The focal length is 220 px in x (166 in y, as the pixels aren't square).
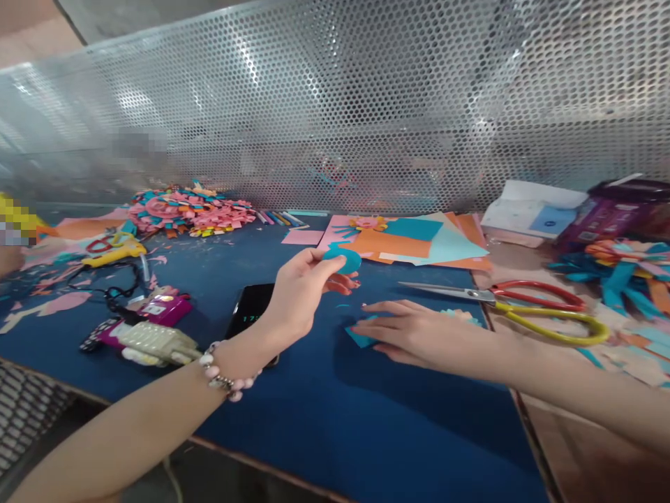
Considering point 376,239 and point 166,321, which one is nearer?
point 166,321

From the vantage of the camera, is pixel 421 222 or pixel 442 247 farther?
pixel 421 222

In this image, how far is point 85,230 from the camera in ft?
2.10

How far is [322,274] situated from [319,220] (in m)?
0.42

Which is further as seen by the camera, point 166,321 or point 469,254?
point 469,254

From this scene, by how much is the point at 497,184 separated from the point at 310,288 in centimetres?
53.4

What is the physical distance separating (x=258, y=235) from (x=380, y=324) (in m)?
0.42

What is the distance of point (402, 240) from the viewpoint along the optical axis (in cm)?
47.2

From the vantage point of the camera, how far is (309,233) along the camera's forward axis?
1.753ft

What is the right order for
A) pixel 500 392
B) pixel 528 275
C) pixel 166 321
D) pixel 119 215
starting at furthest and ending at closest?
pixel 119 215, pixel 528 275, pixel 166 321, pixel 500 392

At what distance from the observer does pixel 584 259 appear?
38.2 cm

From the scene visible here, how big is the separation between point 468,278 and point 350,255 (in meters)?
0.25

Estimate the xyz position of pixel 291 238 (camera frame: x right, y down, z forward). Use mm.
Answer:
(-104, -42, 521)

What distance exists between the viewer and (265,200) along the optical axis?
29.97 inches

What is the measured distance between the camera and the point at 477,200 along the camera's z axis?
20.68 inches

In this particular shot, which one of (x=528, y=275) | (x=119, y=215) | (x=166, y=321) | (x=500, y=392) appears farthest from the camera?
(x=119, y=215)

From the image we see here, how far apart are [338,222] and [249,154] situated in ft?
2.32

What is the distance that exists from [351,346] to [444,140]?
2.037 ft

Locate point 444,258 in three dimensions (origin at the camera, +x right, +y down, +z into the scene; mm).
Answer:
(197, 16, 407)

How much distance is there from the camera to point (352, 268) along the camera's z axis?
22.2 centimetres

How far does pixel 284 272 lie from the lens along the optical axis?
0.21 m

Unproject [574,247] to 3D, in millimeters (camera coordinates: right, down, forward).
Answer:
(419, -9, 410)

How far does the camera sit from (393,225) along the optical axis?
53.1 cm
